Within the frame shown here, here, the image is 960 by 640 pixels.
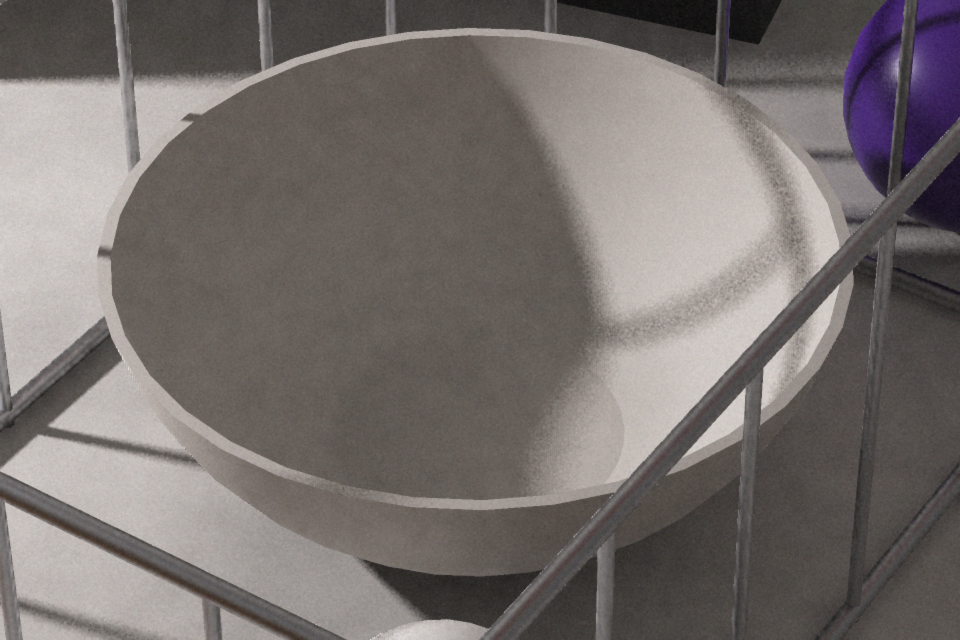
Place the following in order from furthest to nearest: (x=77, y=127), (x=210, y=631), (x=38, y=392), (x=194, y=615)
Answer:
(x=77, y=127)
(x=38, y=392)
(x=194, y=615)
(x=210, y=631)

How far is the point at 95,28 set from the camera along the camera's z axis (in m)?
0.937

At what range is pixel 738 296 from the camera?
81.0 cm

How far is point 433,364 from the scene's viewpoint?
82.5 centimetres

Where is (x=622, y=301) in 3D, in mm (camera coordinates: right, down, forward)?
(35, -4, 831)

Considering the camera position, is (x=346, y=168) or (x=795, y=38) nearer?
(x=346, y=168)

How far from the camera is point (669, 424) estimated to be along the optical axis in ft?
2.639

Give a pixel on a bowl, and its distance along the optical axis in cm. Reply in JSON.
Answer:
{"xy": [465, 288], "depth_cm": 84.0}

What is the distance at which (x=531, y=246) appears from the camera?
2.760 ft

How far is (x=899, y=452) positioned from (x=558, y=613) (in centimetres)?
9.7

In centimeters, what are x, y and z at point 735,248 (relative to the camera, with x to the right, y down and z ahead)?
(6.1, -1.7, 81.4)

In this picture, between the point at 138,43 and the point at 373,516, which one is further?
the point at 138,43

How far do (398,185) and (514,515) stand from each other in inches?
6.02

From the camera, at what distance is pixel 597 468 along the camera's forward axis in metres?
0.796

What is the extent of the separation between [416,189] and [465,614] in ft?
0.408

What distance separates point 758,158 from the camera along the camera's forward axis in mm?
808

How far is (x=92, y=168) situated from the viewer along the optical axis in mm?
890

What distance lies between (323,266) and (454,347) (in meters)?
0.038
